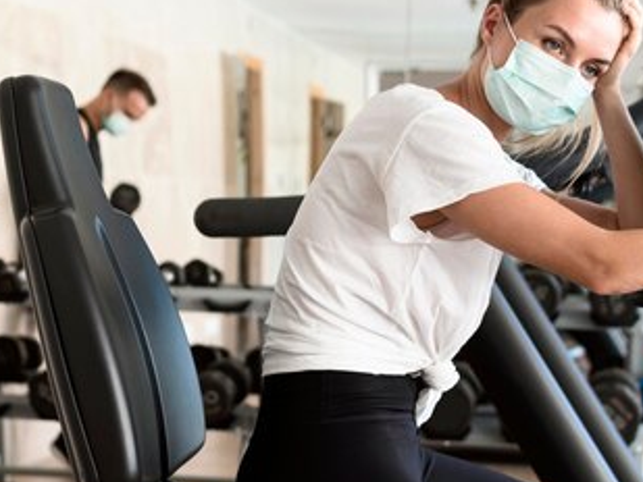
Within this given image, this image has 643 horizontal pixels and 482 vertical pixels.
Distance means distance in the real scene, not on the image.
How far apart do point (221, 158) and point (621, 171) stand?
11.8ft

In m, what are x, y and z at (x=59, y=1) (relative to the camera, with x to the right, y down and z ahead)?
(-0.88, -0.81, 5.16)

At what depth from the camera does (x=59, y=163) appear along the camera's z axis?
1623mm

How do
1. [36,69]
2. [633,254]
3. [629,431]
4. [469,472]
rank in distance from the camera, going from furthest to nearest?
[36,69], [629,431], [469,472], [633,254]

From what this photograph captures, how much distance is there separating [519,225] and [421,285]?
138 mm

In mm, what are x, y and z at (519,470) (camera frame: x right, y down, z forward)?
(741, 862, 5670)

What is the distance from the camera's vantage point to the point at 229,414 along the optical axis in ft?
14.6

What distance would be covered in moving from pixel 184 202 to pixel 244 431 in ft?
3.09

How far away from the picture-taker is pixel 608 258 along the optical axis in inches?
53.4

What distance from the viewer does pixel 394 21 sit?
5131mm

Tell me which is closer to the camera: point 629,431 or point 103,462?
point 103,462

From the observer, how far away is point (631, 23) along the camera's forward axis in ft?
5.21

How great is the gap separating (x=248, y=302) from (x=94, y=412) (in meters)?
3.16

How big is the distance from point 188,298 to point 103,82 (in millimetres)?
897

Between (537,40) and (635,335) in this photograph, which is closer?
(537,40)

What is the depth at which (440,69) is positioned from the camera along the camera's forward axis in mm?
5182

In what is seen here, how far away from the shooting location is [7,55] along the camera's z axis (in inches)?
203

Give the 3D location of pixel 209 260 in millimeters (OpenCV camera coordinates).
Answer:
(-382, 67, 5186)

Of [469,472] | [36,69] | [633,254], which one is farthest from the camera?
[36,69]

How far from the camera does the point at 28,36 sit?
203 inches

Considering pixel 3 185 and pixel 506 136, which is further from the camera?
pixel 3 185

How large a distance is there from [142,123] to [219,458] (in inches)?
52.3

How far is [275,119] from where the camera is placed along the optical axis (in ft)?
17.2
